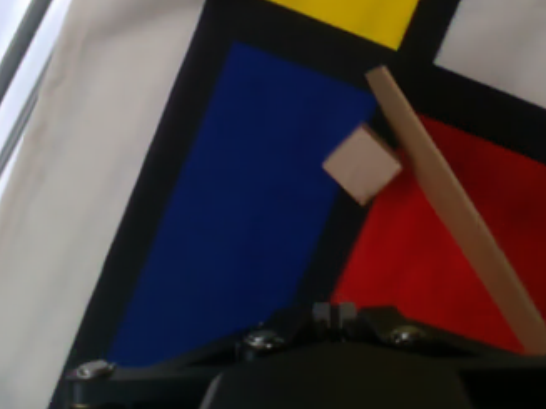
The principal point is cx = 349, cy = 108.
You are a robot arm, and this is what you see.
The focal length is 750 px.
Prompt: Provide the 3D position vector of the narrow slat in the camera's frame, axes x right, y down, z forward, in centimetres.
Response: (4.9, 4.4, 33.5)

